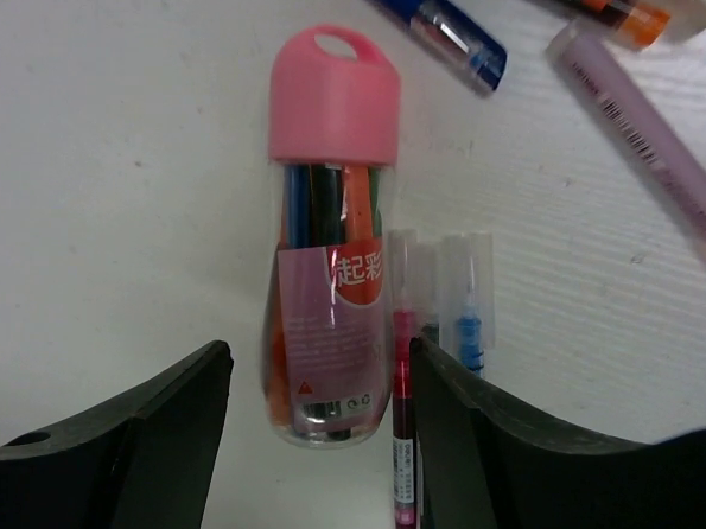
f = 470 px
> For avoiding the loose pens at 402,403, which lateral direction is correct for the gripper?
Left.
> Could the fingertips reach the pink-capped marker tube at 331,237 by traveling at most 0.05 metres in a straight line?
Yes.
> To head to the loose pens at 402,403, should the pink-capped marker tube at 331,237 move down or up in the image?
Down.
